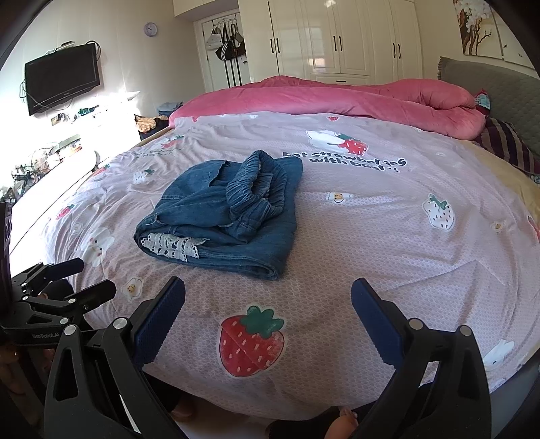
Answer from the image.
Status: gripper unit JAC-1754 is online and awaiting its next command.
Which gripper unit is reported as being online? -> JAC-1754
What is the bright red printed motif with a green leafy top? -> A strawberry.
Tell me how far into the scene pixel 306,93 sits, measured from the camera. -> Its depth is about 67.9 centimetres.
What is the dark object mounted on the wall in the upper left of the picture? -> It is a flat-screen television or monitor.
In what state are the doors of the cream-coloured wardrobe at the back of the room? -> Closed.
